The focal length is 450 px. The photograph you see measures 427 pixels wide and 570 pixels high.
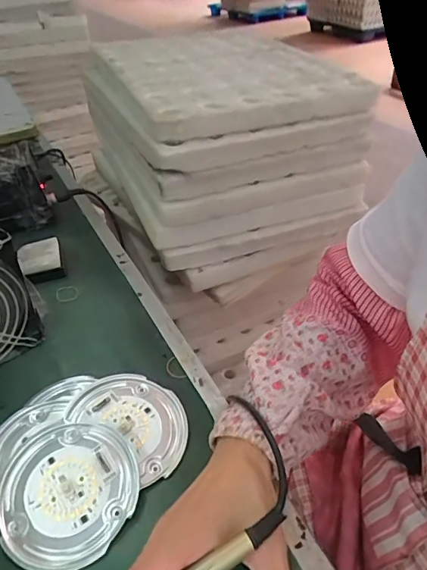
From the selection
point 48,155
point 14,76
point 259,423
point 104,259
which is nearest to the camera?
point 259,423

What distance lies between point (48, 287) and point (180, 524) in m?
0.385

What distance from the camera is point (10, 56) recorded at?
1609 millimetres

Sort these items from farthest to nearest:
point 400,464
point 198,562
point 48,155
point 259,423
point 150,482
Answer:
point 48,155
point 400,464
point 150,482
point 259,423
point 198,562

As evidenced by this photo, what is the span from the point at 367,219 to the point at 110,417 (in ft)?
0.929

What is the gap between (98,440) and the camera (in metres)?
0.370

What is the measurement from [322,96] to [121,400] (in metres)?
0.557

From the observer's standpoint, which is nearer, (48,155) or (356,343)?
(356,343)

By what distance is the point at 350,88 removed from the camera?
718 mm

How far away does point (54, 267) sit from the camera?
0.578 m

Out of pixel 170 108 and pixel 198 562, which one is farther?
pixel 170 108

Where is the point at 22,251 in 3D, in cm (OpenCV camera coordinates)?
(-25.6, -4.5, 59.5)

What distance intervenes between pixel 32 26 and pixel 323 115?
4.555 ft

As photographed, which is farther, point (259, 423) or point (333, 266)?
point (333, 266)

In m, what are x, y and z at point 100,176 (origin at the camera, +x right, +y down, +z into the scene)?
(-0.279, -0.266, 1.099)

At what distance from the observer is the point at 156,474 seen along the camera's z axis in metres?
0.363

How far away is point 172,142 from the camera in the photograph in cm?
61.8

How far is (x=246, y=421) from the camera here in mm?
329

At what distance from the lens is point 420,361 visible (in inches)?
11.32

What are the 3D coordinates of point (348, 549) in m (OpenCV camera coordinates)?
(0.123, 0.241, 0.407)

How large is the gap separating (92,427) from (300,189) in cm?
50.8

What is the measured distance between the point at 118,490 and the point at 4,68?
67.15 inches

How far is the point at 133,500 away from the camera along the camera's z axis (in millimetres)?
345
